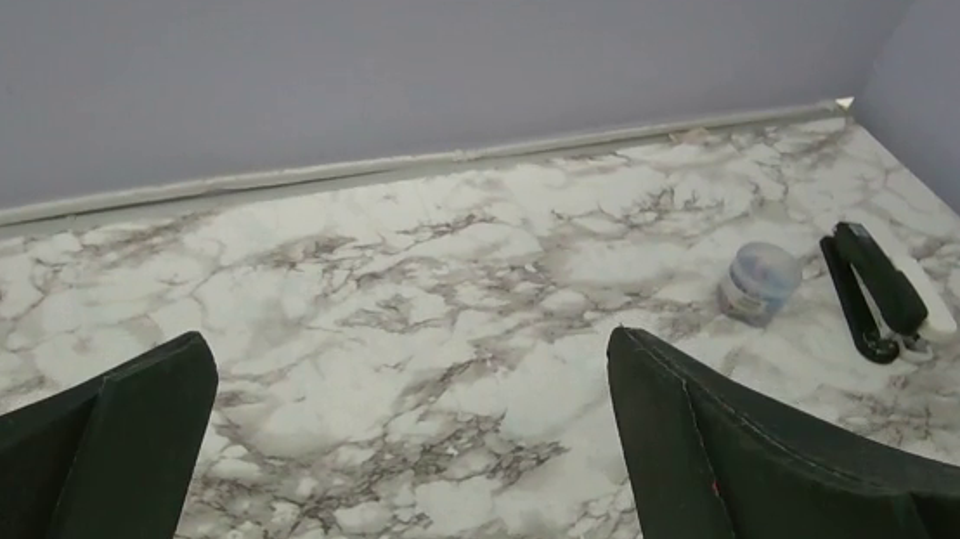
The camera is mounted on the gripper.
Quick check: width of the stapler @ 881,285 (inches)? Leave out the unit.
3.2
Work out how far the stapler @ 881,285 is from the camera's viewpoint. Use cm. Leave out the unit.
61.4
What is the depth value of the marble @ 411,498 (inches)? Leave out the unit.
19.6
